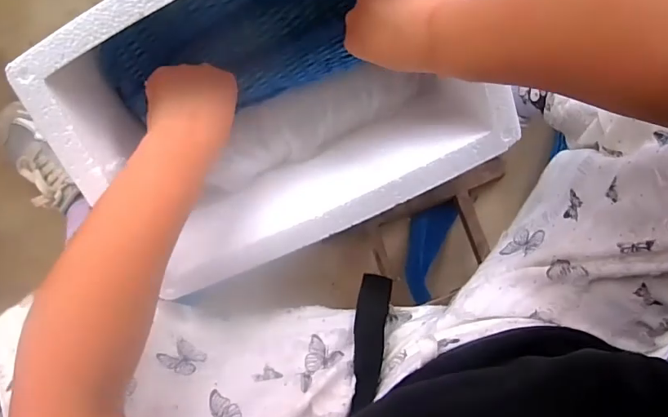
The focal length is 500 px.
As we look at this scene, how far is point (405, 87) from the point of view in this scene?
453 mm

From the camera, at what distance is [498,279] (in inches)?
16.79

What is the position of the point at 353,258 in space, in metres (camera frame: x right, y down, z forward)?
(0.028, 0.071, 0.718)

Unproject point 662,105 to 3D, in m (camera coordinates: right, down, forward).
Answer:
(0.147, -0.042, 0.184)

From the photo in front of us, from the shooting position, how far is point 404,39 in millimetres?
329

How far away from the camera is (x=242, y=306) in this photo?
0.76 m

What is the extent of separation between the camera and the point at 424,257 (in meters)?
0.69

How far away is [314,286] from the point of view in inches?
29.49

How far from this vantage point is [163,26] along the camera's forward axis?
0.39 meters

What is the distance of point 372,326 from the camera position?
0.44m

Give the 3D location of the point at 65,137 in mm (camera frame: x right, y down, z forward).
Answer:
(-189, -49, 317)

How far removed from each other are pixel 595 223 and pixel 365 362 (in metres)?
0.23

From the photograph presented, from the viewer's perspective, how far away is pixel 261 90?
0.43 meters

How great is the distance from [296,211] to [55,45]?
9.42 inches
